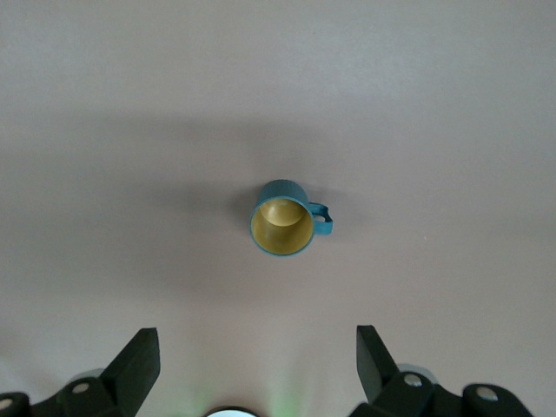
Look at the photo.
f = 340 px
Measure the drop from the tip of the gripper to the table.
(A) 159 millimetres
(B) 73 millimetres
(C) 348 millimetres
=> C
